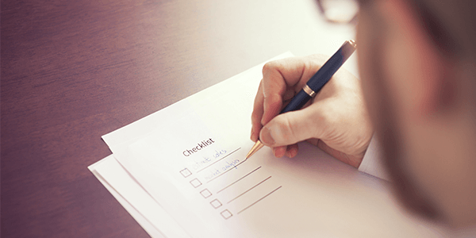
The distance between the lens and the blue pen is 33.9 centimeters.
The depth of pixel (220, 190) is 31.1 centimeters.
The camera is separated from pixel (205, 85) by 38.8 centimeters.
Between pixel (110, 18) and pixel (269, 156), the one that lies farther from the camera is pixel (110, 18).
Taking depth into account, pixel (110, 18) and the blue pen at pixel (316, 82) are 22.5 centimeters apart.
